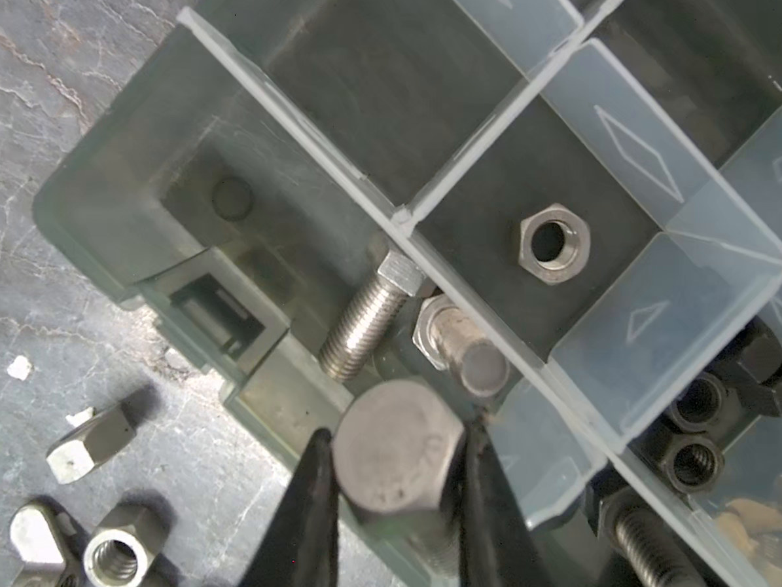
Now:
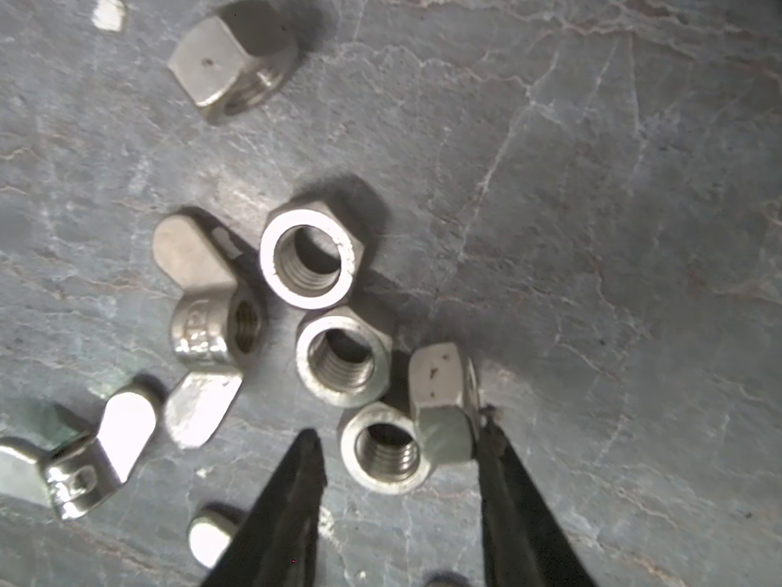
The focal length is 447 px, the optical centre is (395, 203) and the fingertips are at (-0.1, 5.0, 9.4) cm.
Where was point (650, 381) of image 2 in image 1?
out of view
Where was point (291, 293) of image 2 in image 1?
[100, 582]
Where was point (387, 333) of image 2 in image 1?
out of view
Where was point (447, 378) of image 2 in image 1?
out of view
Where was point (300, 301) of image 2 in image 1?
out of view
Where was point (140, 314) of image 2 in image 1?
out of view
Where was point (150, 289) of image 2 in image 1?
[0, 547]
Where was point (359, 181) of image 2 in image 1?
[165, 500]
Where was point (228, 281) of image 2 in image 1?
[60, 562]
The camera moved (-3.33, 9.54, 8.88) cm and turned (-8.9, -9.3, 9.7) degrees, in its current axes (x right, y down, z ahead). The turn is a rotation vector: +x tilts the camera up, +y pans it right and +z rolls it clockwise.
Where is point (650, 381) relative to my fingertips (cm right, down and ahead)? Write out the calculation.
Match in image 1: out of view, so can't triangulate
Depth by eye ≈ 11.0 cm
Right of the camera ≈ 6.3 cm
Down from the camera ≈ 4.1 cm
From the fingertips = (right, down, depth) - fingertips = (6.3, 4.1, 11.0) - (-0.1, 5.0, 9.4) = (6.4, -0.9, 1.6) cm
Would the fingertips close on that exact spot? no
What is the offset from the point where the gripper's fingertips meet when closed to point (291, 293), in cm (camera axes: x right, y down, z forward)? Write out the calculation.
Match in image 1: (100, 582)
Lens distortion: small, but non-square pixels can throw off triangulation
Depth by eye ≈ 10.5 cm
Right of the camera = (x - centre x) * depth / focal length = (291 - 395) * 10.5 / 447 = -2.4 cm
Down from the camera = (y - centre y) * depth / focal length = (293 - 203) * 10.5 / 447 = 2.1 cm
From the fingertips = (right, down, depth) - fingertips = (-2.4, 2.1, 10.5) - (-0.1, 5.0, 9.4) = (-2.3, -2.9, 1.1) cm
Would the fingertips close on that exact spot? no
